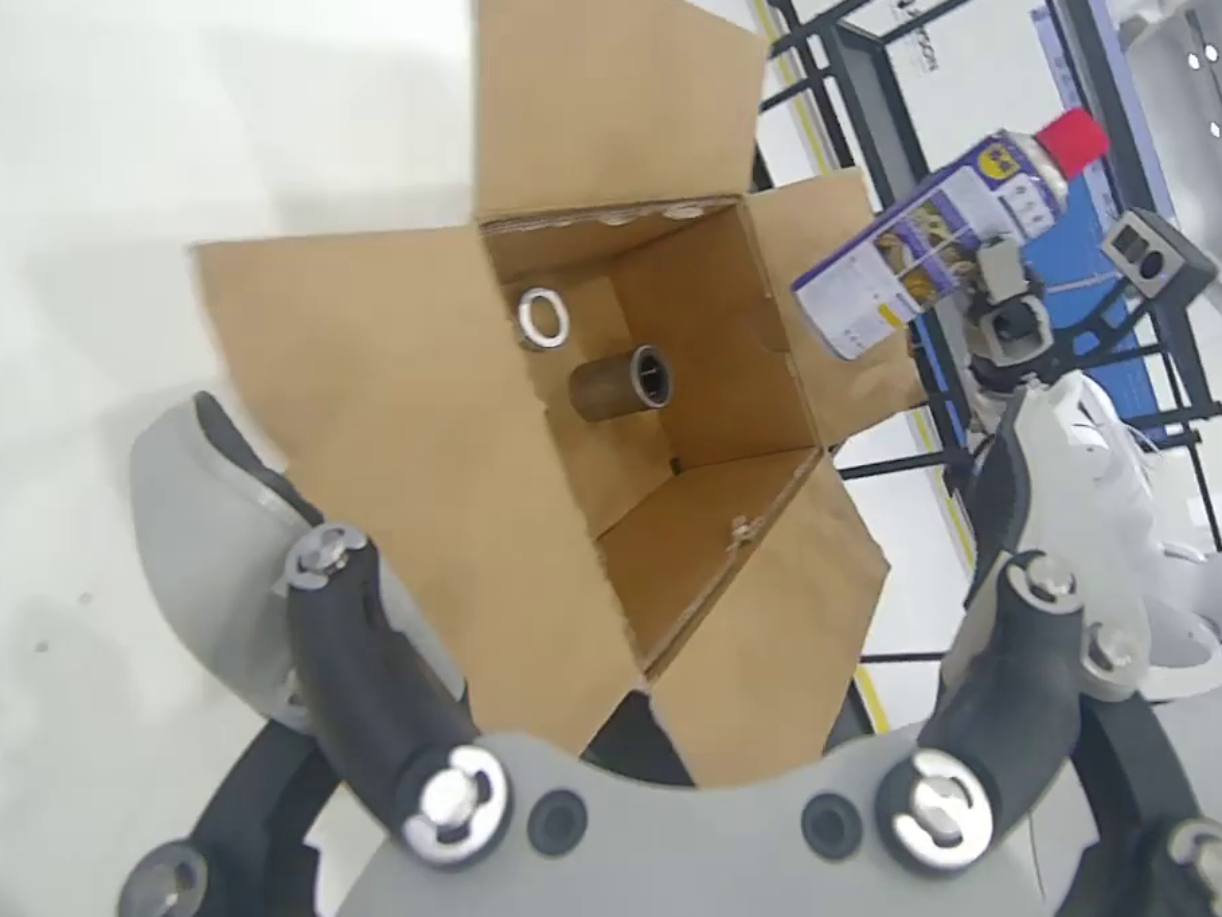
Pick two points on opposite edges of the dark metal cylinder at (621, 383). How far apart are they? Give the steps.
Actual size ≈ 8.6 cm
Endpoints: (569, 394), (671, 373)
Size in the image = √((671 − 569)² + (394 − 373)²) = 104 px
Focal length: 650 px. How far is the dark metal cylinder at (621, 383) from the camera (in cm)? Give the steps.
Distance = focal length × actual size ÷ size in the image = 650 × 8.6 ÷ 104 = 53.8 cm
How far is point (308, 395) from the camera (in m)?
0.20
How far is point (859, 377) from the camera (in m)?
0.57
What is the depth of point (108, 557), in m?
0.27
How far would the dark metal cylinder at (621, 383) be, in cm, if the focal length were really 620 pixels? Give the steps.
Distance = focal length × actual size ÷ size in the image = 620 × 8.6 ÷ 104 = 51.3 cm
